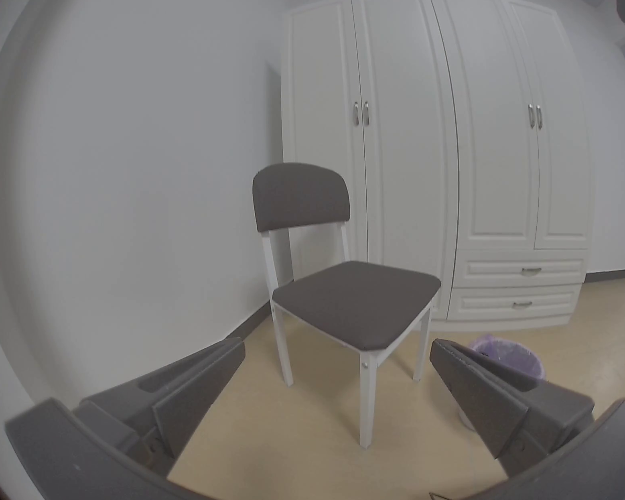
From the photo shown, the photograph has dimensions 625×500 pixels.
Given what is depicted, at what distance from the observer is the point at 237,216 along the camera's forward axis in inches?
39.61

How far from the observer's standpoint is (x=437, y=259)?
0.822 meters

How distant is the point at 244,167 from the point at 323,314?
89.8cm

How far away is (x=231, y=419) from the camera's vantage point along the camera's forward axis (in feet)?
1.923

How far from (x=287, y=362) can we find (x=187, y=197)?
724 millimetres

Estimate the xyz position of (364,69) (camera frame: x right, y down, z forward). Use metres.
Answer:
(0.210, -0.803, 0.712)

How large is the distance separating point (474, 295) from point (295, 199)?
902 millimetres

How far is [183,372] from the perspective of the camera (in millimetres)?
63

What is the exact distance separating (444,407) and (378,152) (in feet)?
3.319

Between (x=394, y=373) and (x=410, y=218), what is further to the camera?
(x=410, y=218)

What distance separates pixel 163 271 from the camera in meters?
0.665

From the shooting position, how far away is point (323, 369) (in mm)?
810

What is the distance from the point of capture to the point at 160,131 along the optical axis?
59.1 cm

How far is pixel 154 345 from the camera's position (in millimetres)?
607

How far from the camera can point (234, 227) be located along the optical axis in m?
0.996

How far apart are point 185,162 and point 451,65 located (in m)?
1.174

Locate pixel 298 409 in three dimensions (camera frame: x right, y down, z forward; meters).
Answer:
(-0.062, 0.557, 0.630)

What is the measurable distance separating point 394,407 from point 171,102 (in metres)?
1.355

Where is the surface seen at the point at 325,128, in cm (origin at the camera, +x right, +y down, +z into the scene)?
(5.0, -55.1, 85.3)

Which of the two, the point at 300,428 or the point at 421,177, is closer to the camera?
the point at 300,428

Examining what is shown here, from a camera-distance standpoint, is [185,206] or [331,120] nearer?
[185,206]
